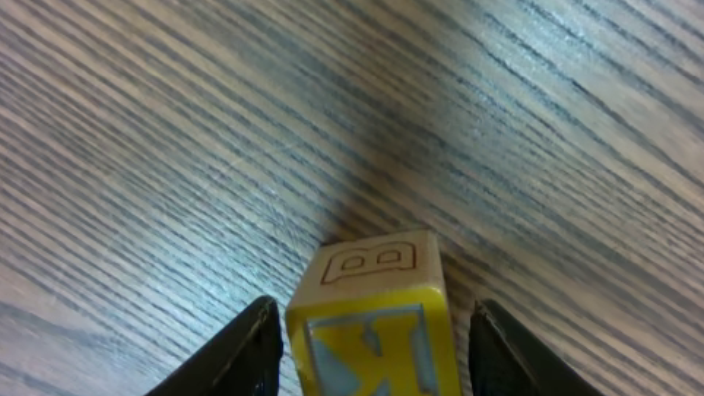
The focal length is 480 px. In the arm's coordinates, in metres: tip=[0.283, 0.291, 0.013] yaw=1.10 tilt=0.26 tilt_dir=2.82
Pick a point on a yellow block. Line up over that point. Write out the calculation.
Yellow block: pixel (377, 326)
Where the gripper would land: (372, 324)
Offset right in the picture ≈ 0.002 m
Offset up in the picture ≈ 0.005 m
Picture right, in the arm's axes = (cos(yaw), sin(yaw)) = (cos(1.10), sin(1.10)) = (0.454, 0.891)
Picture up, in the arm's axes = (-sin(yaw), cos(yaw)) = (-0.891, 0.454)
Move = offset right × picture right + offset up × picture up = 0.002 × (0.454, 0.891) + 0.005 × (-0.891, 0.454) = (-0.004, 0.004) m
Goal = tip + move = (0.283, 0.291) + (-0.004, 0.004) = (0.279, 0.295) m
Length of the move = √((-0.004)² + 0.004²) = 0.006 m
Lined up already (within 0.02 m)? 0.006 < 0.02, so yes
